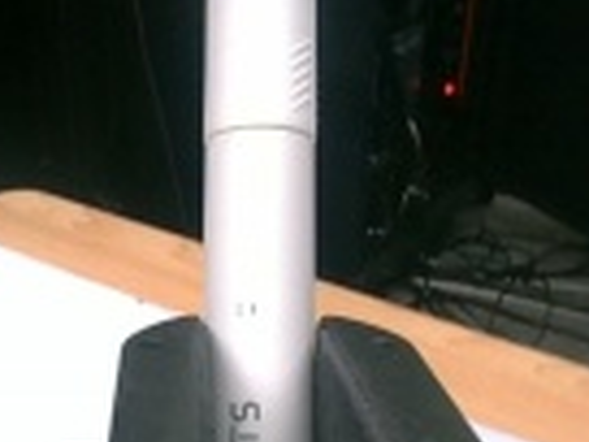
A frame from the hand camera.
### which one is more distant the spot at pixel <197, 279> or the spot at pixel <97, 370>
The spot at pixel <197, 279>

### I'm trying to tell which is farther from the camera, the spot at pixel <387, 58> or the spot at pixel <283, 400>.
The spot at pixel <387, 58>

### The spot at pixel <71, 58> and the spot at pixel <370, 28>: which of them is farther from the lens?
The spot at pixel <370, 28>

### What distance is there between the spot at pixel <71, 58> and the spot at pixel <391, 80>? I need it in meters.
0.74 m

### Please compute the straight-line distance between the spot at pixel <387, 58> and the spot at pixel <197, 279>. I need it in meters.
1.36 m

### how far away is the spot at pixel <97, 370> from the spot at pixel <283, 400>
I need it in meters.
0.31 m

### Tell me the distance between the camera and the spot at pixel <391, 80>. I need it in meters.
1.85 m

